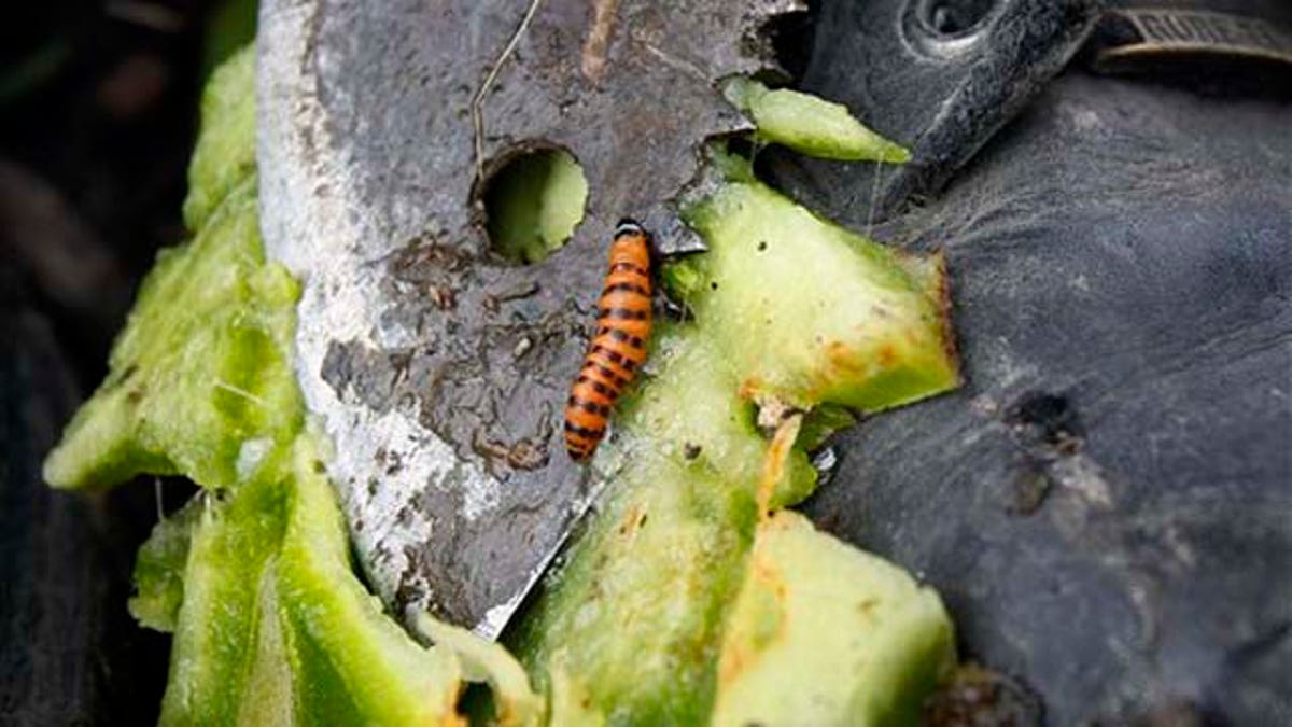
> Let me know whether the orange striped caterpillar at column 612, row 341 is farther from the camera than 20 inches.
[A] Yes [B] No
B
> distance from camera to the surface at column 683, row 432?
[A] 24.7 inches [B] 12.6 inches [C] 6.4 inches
B
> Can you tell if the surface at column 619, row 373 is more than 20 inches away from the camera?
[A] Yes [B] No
B
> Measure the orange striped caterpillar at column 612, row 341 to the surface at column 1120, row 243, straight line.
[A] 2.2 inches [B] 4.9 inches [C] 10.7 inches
A
